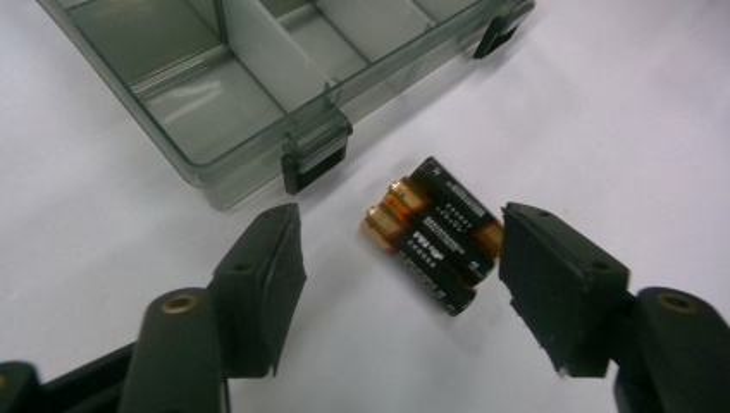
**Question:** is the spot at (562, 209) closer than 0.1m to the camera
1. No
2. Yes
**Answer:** 1

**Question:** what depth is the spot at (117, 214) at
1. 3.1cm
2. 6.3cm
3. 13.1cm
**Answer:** 3

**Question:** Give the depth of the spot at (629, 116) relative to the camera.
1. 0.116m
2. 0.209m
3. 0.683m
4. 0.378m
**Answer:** 2

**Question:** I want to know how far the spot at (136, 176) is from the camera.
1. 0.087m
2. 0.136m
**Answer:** 2

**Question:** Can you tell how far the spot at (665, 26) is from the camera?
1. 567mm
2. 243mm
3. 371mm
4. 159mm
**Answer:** 2

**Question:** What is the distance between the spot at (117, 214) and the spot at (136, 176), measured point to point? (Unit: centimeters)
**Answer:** 1.5cm.

